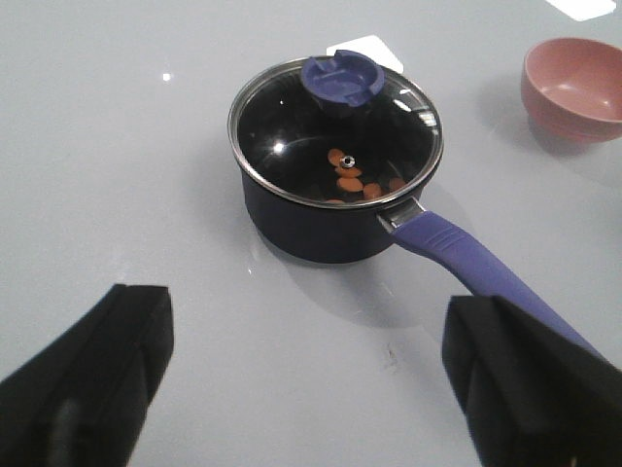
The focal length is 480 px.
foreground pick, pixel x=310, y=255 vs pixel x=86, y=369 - pixel x=86, y=369
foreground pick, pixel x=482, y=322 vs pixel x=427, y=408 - pixel x=482, y=322
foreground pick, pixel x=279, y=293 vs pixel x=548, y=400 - pixel x=548, y=400
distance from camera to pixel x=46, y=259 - 40.9 centimetres
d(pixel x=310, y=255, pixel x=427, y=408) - 14.4 centimetres
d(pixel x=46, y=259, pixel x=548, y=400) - 42.2 centimetres
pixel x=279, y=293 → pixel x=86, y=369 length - 31.9 centimetres
